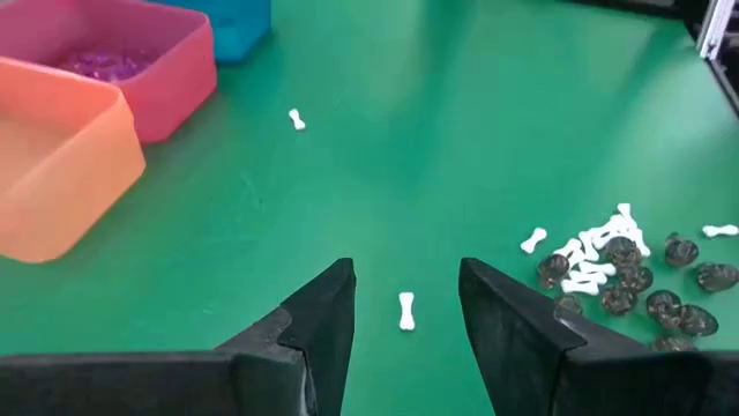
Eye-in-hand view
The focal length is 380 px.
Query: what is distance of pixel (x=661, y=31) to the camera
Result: 52.3 cm.
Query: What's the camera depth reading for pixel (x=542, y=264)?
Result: 25.4 cm.
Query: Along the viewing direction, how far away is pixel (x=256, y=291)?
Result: 24.4 cm.
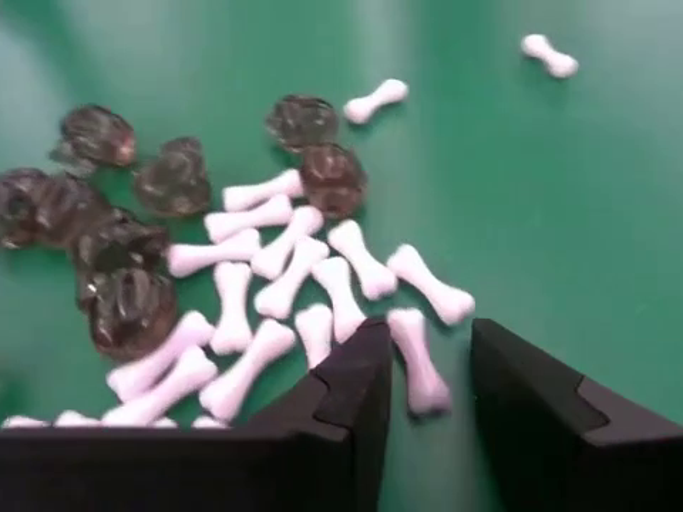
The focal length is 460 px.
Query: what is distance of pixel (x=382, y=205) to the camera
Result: 14.0 cm.
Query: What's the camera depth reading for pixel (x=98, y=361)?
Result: 11.6 cm.
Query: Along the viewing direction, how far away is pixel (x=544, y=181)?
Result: 14.0 cm.
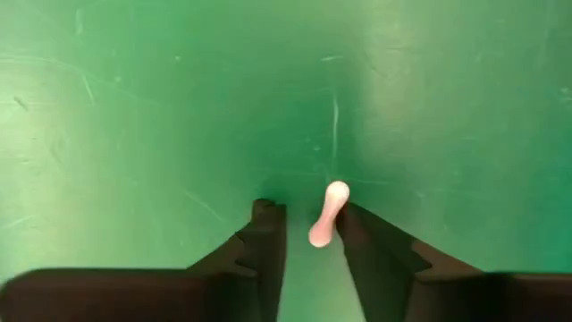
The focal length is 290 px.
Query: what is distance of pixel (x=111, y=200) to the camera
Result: 12.5 cm.
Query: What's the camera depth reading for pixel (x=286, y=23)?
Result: 10.8 cm.
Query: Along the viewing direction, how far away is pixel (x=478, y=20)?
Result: 10.4 cm.
